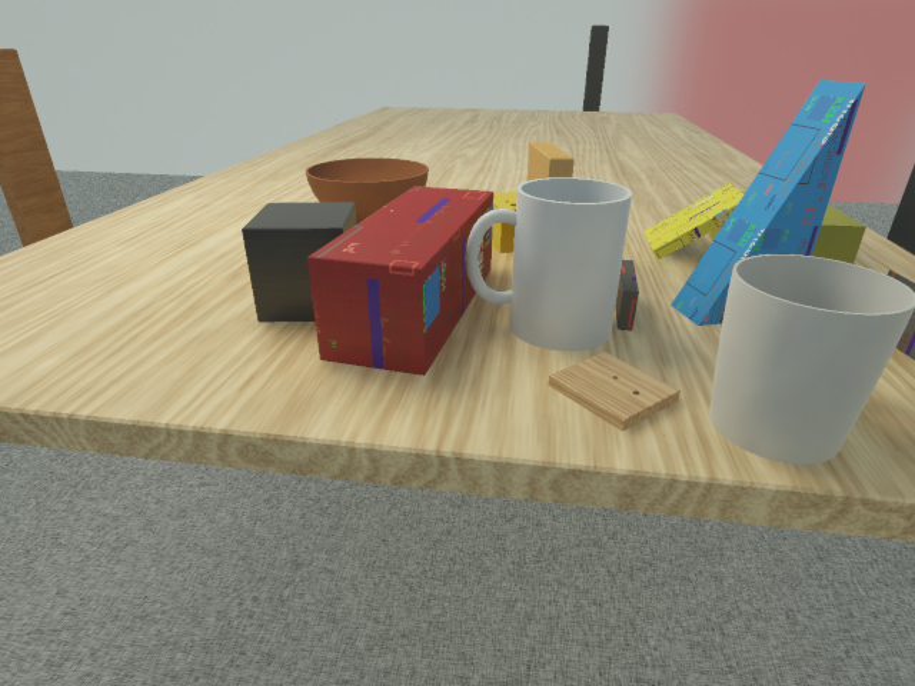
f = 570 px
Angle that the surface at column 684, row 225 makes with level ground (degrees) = 35
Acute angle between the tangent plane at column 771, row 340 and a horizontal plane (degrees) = 87
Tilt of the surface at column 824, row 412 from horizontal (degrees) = 85
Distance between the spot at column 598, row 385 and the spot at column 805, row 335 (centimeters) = 12.5
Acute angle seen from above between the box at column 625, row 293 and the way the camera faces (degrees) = 12
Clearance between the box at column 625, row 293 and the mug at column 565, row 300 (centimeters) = 0.5
